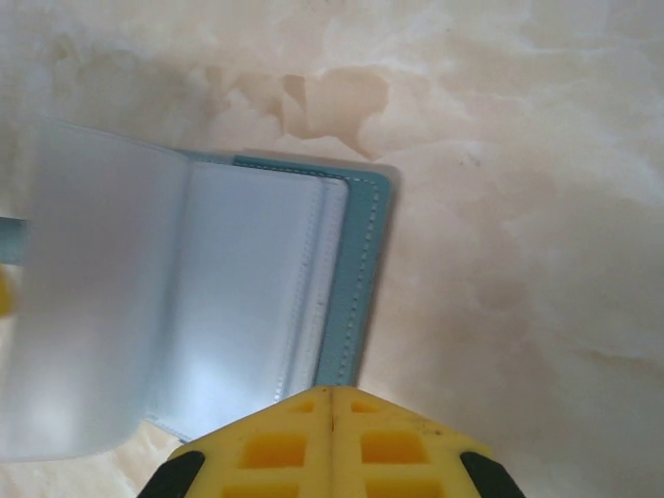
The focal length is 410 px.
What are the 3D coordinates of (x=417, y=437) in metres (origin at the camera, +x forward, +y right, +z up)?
(0.069, 0.015, -0.031)

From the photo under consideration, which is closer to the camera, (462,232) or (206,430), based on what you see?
(462,232)

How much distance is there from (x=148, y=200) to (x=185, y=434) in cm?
8.3

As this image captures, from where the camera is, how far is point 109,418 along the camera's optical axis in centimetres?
14.2

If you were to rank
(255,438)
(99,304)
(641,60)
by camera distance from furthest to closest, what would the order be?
(99,304) → (641,60) → (255,438)

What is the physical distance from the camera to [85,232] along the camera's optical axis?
0.401 ft

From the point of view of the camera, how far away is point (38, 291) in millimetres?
119

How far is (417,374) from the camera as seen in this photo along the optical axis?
0.118 m

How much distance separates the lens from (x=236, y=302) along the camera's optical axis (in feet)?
0.444

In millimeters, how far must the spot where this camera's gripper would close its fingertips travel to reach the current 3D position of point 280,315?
42

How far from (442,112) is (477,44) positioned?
21 millimetres

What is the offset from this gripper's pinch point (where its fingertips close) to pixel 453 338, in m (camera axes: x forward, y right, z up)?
(0.022, 0.034, 0.011)

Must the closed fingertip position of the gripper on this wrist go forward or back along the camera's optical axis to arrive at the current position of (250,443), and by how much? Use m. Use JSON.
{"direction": "back", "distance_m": 0.024}

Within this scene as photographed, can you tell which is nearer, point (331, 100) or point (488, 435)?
point (488, 435)

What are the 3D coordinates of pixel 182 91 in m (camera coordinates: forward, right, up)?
(0.160, -0.059, 0.064)

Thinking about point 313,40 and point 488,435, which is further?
point 313,40

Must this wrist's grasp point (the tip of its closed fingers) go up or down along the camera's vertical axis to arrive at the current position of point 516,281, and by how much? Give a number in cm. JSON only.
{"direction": "up", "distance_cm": 2.8}

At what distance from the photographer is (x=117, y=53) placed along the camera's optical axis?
6.91 inches

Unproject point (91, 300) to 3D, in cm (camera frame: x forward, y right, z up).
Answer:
(12.7, -7.5, -1.5)

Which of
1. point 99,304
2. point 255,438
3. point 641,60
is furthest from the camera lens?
point 99,304

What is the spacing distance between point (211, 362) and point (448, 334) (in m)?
0.079

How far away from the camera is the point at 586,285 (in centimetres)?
10.3

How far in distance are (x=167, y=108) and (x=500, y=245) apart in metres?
0.135

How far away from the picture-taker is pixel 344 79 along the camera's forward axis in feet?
0.435

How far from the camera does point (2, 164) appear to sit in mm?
204

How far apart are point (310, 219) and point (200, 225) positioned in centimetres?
4.3

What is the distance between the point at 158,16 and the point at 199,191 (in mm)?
83
